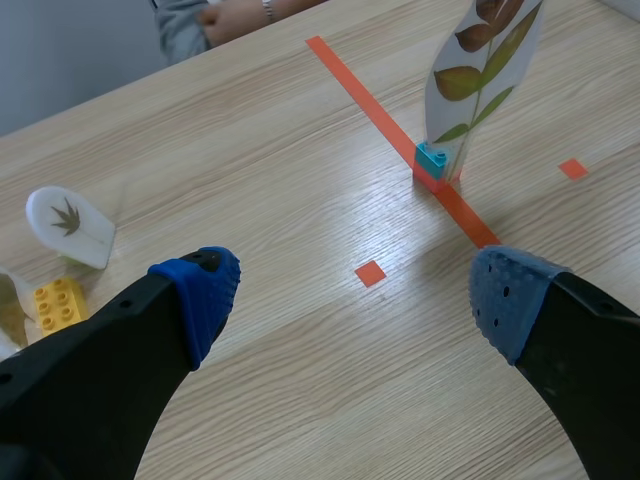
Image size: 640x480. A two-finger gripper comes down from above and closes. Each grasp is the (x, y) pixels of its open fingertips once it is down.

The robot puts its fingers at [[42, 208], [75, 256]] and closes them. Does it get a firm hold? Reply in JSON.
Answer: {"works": true}

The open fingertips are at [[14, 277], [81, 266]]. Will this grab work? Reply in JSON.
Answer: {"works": false, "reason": "misses"}

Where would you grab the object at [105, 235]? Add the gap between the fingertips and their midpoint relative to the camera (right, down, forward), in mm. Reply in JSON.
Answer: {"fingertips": [[51, 263], [72, 181]], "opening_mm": 79, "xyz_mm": [-210, -23, 313]}

